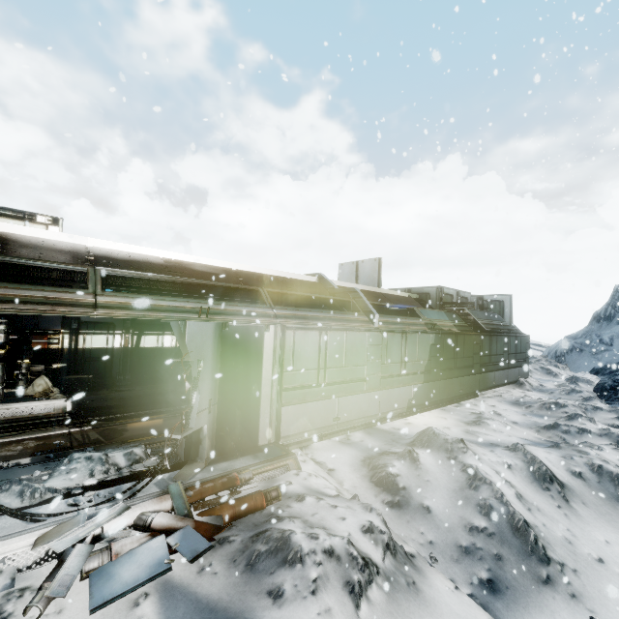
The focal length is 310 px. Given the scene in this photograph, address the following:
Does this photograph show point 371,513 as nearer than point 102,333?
Yes

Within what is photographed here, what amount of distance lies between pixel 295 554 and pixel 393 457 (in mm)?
3748

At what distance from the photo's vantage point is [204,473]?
5535 mm

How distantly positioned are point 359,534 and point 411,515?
1852mm

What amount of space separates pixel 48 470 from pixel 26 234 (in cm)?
481

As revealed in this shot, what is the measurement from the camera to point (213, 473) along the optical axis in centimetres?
555

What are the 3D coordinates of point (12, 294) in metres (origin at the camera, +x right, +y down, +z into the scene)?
(-4.41, -0.22, 4.59)

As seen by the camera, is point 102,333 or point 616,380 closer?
point 102,333

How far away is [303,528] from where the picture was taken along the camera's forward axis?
406cm

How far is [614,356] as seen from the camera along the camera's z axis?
25.7 m

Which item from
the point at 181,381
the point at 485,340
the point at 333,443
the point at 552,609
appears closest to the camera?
the point at 552,609

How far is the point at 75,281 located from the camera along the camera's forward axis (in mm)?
9164

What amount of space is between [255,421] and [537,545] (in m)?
5.30

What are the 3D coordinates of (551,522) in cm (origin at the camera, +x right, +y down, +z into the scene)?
(436, 384, 557)

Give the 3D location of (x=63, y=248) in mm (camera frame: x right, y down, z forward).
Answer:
(-5278, -1317, 6637)

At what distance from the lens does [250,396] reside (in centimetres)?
671

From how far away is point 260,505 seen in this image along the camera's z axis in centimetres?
478

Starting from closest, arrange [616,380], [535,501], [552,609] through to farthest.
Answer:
[552,609], [535,501], [616,380]

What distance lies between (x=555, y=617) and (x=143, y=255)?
9927 millimetres

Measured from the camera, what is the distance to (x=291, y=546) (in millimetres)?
3756

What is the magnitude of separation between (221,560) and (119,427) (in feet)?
21.3

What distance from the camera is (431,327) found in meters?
11.9

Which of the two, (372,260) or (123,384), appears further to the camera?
(372,260)
